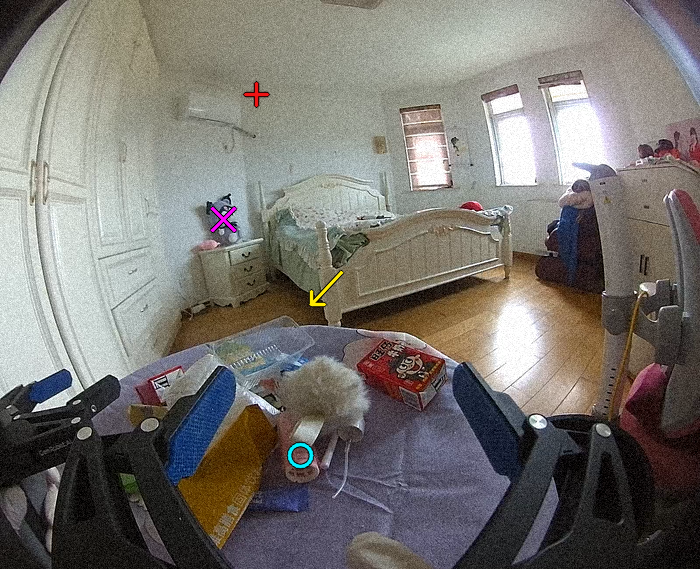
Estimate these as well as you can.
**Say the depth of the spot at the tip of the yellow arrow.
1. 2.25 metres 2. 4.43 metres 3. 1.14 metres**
1

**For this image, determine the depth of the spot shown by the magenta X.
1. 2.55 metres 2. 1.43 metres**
1

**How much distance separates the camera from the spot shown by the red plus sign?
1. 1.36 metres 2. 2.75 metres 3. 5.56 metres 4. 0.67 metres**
2

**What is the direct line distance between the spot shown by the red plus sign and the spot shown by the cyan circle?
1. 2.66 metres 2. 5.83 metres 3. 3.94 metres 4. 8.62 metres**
3

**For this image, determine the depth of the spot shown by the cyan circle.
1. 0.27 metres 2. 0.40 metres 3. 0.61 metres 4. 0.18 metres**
4

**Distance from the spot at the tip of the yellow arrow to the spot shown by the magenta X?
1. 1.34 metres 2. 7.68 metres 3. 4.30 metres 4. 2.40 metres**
1

